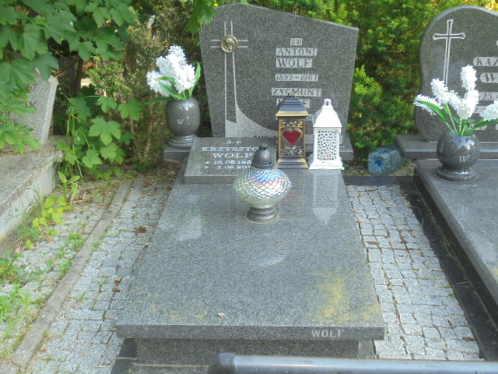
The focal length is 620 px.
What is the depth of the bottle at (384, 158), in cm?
382.4
